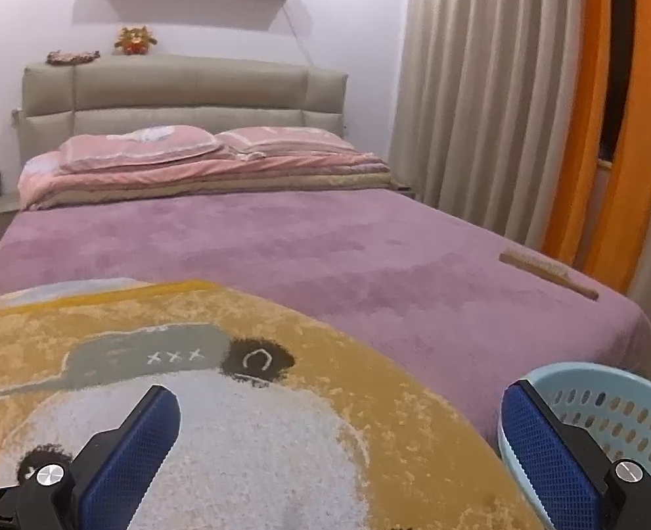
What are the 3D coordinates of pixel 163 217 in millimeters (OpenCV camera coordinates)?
(-531, -158, 1251)

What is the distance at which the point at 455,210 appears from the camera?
233.9cm

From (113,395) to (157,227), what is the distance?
99.1 cm

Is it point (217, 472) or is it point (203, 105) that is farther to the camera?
point (203, 105)

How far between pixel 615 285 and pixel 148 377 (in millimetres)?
1921

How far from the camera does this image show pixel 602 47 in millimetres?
1351

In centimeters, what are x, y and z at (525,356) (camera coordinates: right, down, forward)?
(38.2, 17.3, 69.2)

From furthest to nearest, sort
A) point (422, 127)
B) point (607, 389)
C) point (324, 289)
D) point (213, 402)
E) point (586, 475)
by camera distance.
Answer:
point (422, 127)
point (324, 289)
point (607, 389)
point (213, 402)
point (586, 475)

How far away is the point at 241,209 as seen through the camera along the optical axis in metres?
1.410

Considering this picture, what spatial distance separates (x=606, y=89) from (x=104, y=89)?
2.429 meters

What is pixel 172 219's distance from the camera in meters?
1.231

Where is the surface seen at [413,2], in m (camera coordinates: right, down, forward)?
(0.596, -1.843, 2.361)

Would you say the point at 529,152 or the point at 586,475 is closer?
the point at 586,475

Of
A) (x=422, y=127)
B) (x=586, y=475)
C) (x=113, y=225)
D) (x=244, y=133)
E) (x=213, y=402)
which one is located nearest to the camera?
(x=586, y=475)

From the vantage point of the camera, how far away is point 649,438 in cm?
31.5

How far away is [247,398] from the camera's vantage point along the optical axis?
0.864 feet

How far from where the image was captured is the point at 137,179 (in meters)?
1.419

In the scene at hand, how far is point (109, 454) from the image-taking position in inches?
2.75

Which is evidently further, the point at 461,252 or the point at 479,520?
the point at 461,252

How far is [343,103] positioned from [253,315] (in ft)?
7.829

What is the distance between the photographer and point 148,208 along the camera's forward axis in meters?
1.328

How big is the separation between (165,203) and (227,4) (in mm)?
1425

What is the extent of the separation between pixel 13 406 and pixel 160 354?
128 millimetres
